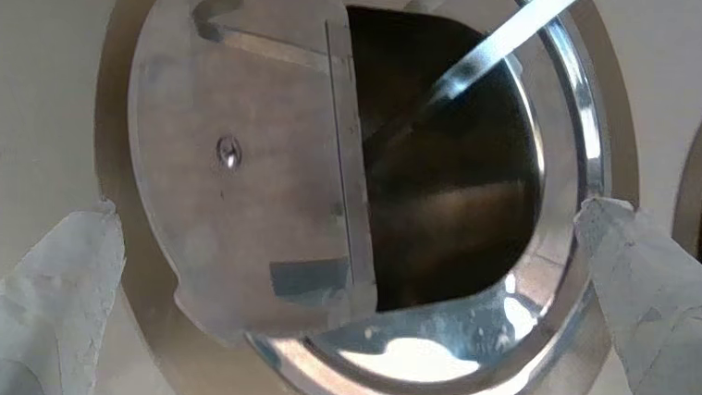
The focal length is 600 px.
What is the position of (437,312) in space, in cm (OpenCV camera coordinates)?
(4.0, 5.4, 28.2)

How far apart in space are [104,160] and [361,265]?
4.34 inches

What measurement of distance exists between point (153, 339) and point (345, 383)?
84 mm

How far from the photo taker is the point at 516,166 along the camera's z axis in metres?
0.323

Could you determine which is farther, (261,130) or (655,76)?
(655,76)

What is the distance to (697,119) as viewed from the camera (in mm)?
423

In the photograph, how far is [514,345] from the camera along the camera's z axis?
0.307 meters

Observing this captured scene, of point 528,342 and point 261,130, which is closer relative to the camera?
point 261,130

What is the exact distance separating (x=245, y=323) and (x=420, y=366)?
0.097 meters

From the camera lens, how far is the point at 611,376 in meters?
0.351

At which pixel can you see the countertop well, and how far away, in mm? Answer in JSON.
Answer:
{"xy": [448, 188], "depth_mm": 296}

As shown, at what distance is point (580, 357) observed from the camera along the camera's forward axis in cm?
33.4

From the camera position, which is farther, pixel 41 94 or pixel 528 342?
pixel 528 342

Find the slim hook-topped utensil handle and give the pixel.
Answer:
[520,14]

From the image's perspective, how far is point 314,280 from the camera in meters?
0.238

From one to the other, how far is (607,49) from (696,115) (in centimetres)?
10.5

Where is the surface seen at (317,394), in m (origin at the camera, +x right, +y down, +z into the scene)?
(-0.014, 0.081, 0.242)

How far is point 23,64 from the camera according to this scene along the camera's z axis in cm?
19.7

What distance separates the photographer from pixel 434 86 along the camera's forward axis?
0.967ft
